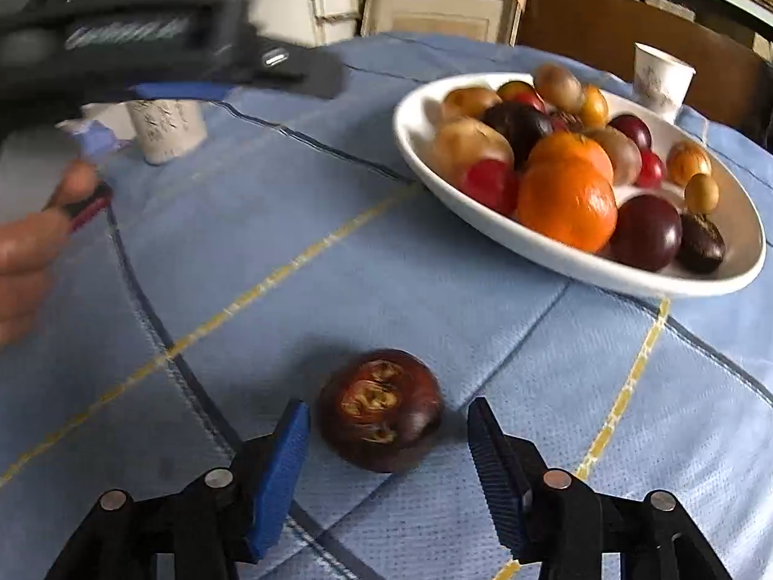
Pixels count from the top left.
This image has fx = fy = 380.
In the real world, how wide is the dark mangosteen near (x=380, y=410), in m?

Roughly 0.035 meters.

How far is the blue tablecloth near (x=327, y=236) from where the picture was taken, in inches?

Roughly 7.7 inches.

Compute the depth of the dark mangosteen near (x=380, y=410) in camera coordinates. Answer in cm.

Roughly 10.8 centimeters.

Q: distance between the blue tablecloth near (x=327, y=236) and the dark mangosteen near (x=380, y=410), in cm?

Roughly 11.6 centimeters.

